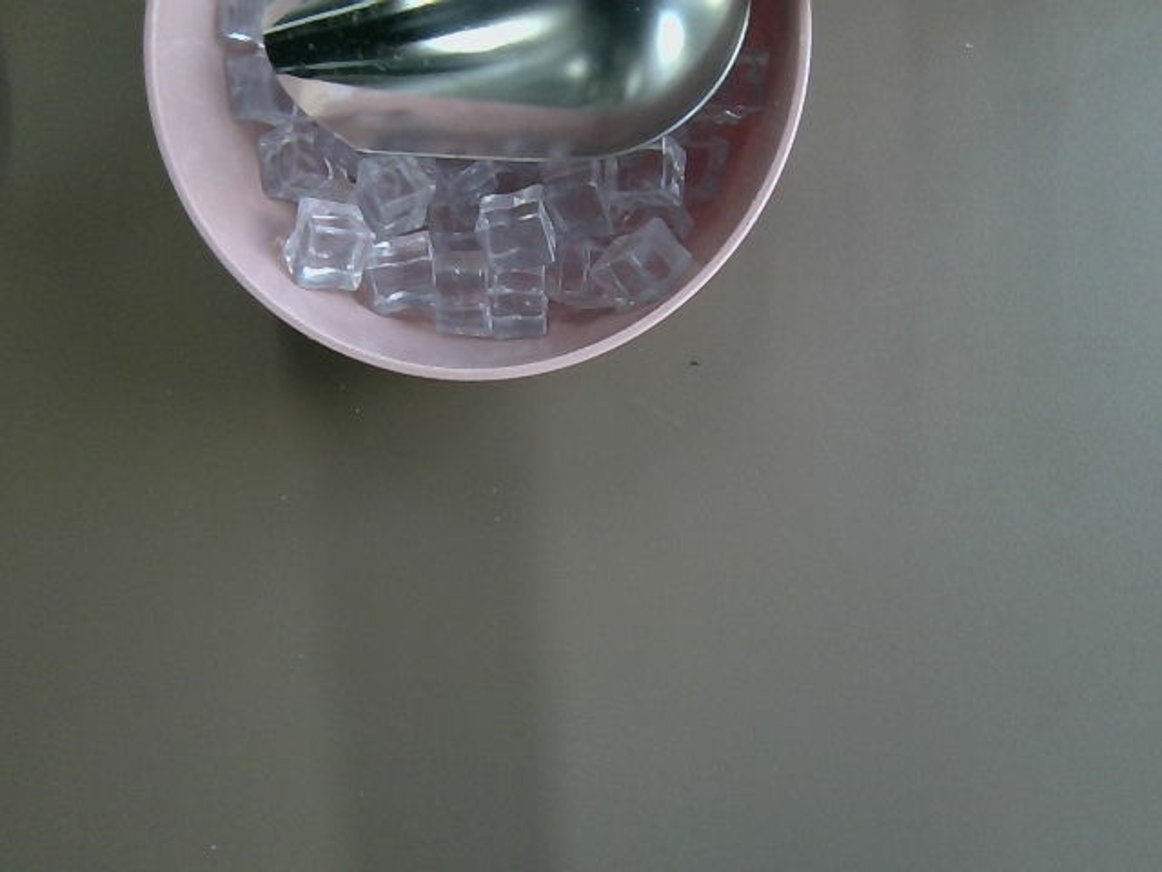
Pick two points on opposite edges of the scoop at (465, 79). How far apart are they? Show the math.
Real size ≈ 13.8 cm
Edge pixels: (280, 79), (721, 79)
Size in the image = 721 − 280 = 441 px
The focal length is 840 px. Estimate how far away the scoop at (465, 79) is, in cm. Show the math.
Distance = focal length × real size / size in the image = 840 × 13.8 / 441 = 26.3 cm
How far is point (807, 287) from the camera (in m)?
0.337
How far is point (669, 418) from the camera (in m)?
0.344
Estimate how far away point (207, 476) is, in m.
0.357
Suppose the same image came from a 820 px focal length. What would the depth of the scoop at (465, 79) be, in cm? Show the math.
Distance = focal length × real size / size in the image = 820 × 13.8 / 441 = 25.7 cm
